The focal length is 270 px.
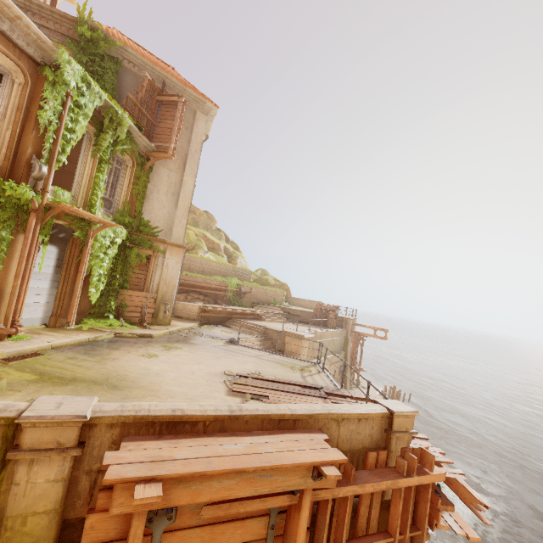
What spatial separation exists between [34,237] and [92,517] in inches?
343

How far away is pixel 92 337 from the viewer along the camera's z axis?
10102 millimetres

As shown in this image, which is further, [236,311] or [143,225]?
[236,311]

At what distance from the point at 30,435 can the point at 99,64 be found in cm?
1545

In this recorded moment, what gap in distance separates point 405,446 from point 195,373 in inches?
236

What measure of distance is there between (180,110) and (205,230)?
71.5 ft

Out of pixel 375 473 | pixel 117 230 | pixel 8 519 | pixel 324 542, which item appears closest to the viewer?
pixel 8 519

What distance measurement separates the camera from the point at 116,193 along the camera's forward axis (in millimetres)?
12953

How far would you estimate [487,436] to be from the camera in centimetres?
2745

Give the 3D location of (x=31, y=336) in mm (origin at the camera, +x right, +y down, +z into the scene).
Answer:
(-7842, 2124, 8883)

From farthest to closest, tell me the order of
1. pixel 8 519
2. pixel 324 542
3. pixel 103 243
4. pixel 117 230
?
pixel 117 230 → pixel 103 243 → pixel 324 542 → pixel 8 519

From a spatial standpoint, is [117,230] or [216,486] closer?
[216,486]

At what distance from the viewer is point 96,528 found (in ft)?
9.64

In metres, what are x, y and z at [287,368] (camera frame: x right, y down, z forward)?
(0.63, 3.90, 10.90)

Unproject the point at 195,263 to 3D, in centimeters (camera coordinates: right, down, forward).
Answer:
(-621, -66, 2219)

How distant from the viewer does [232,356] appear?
11.3 m

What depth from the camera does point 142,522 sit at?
286 centimetres

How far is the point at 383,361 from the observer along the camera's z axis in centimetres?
5881

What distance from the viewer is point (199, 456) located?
120 inches

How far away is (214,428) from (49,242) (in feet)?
33.2

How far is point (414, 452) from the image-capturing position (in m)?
4.82

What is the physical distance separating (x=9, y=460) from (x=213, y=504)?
2.24m

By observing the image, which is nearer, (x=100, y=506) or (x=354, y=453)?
(x=100, y=506)
